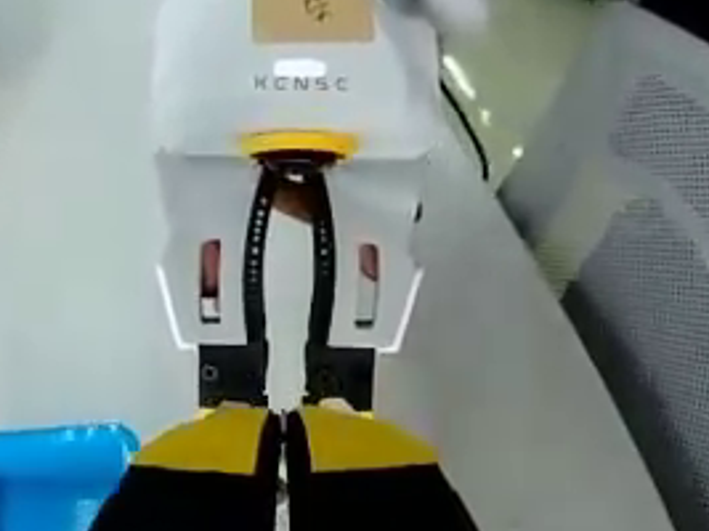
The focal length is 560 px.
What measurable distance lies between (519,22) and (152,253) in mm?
1977

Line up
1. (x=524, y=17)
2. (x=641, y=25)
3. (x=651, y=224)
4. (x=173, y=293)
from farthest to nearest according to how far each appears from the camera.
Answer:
(x=524, y=17) → (x=651, y=224) → (x=641, y=25) → (x=173, y=293)

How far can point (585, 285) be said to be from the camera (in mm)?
352

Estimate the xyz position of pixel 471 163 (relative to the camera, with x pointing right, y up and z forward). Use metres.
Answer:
(0.088, 0.074, 0.410)

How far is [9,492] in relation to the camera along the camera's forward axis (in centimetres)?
24.8

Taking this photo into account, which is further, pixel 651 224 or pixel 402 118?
pixel 651 224

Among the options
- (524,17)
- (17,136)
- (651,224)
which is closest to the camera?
(651,224)

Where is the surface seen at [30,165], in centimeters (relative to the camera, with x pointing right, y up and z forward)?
(-27.2, 7.6, 41.2)

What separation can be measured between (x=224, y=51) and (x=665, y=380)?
0.306m

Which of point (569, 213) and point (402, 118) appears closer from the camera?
point (402, 118)

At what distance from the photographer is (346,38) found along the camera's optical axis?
107mm

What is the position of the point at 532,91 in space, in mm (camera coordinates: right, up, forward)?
(578, 528, 1663)

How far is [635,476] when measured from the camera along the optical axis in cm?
26.3

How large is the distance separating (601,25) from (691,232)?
136mm

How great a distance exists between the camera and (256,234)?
174mm

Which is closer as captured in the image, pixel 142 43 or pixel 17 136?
pixel 17 136

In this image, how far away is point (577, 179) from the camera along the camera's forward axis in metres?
0.351

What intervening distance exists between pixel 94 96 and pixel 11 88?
0.376 ft

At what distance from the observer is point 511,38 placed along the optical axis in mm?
1864

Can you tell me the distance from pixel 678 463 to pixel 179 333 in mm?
284

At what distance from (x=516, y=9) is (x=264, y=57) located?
2.227 m

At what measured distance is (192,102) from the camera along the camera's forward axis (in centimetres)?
11.2

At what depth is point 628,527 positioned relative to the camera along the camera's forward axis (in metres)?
0.246
